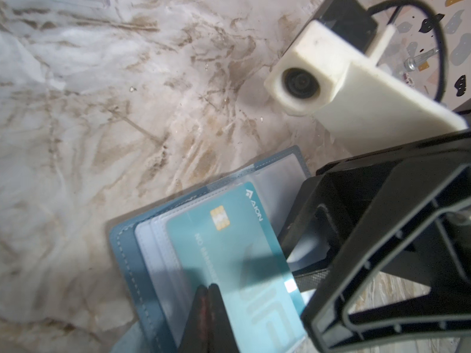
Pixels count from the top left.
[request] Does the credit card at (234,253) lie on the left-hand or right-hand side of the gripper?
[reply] right
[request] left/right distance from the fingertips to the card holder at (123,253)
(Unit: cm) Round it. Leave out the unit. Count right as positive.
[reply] -4
